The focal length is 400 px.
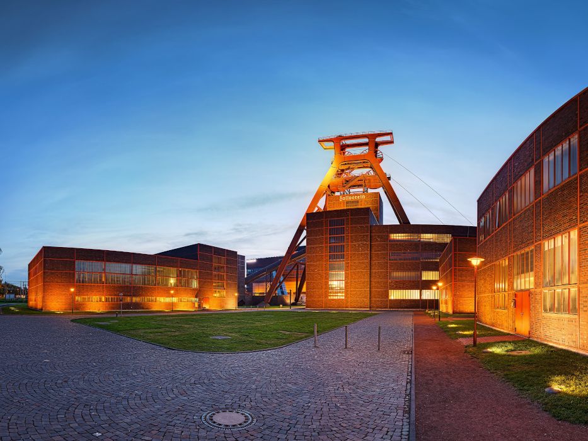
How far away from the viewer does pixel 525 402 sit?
9.28 meters

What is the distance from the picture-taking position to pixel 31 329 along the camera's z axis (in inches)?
1082

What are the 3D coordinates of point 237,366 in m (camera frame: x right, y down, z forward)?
(-1.89, 4.91, 13.52)

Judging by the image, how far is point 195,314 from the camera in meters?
55.1

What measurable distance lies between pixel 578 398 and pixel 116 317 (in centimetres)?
4407

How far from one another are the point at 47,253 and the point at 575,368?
2771 inches

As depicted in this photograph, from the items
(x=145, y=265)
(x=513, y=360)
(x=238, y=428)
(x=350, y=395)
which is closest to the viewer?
(x=238, y=428)

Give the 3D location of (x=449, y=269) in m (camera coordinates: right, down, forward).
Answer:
(21.94, 6.91, 56.81)

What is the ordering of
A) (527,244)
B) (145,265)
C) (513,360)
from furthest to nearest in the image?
(145,265) → (527,244) → (513,360)

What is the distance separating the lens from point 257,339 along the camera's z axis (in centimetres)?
2102

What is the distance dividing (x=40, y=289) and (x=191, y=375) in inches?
2626

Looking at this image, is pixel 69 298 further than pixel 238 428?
Yes

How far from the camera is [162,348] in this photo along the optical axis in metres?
18.0

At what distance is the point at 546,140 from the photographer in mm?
19938

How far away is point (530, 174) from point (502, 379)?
48.0 ft

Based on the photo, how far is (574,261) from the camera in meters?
16.6

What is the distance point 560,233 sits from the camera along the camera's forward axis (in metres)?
17.8

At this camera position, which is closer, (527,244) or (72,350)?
(72,350)

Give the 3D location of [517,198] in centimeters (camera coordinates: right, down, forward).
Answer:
(1377, -138, 2472)

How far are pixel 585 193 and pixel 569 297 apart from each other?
176 inches

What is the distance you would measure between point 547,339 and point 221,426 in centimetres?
1758

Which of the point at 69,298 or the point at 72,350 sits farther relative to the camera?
the point at 69,298

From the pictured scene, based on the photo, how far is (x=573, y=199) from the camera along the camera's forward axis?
1664 cm
